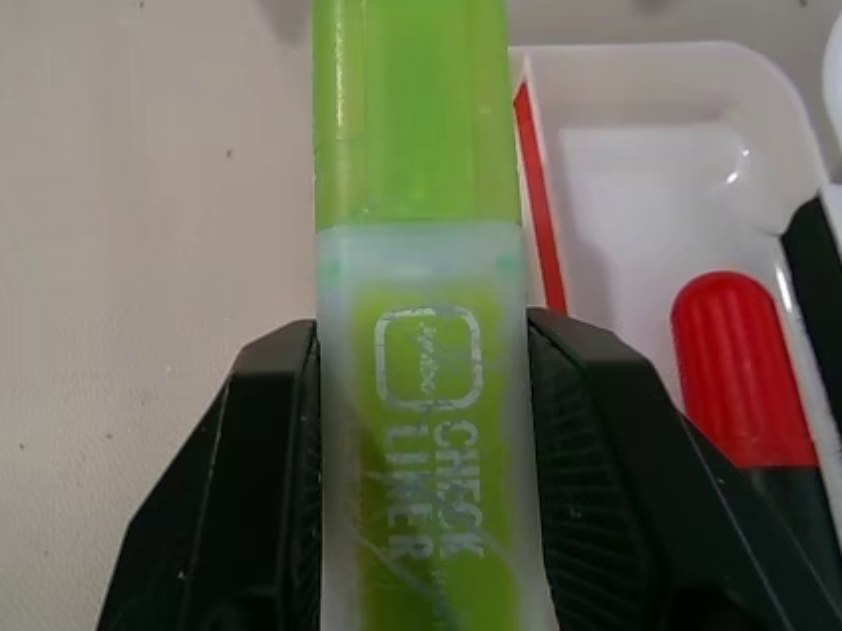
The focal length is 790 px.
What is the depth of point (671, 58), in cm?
14.4
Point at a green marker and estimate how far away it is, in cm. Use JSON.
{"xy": [436, 606], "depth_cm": 8.1}
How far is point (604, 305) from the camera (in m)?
0.135
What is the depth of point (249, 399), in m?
0.074
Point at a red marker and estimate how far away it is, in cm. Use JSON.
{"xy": [741, 401], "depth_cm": 11.9}
